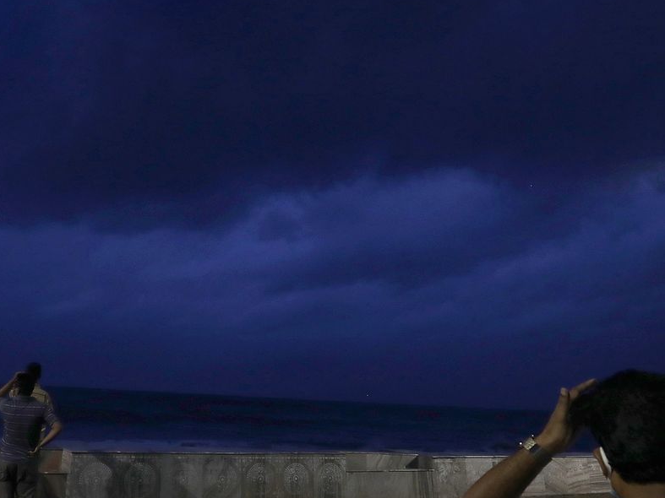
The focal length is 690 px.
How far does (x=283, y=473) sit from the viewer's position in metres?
10.8

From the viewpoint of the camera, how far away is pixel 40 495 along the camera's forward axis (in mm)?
8826

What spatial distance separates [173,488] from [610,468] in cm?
895

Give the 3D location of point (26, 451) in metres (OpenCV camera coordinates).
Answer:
(-3.10, 2.07, 6.55)

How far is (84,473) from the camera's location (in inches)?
359

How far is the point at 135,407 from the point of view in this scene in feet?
194

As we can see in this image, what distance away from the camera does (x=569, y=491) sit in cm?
1426

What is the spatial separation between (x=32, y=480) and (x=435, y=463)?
776 cm

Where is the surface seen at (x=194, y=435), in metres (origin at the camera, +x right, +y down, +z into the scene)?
(-8.27, 11.07, 39.93)

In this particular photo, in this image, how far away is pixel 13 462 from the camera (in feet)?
21.3

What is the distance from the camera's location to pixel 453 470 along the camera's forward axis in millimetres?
12748

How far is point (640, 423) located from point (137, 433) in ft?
135

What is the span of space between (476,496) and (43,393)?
6.77 metres

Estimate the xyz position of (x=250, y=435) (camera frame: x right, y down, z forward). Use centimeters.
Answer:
(-557, 1217, 4469)

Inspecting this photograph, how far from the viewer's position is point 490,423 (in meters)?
81.1

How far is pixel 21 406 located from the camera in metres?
6.57
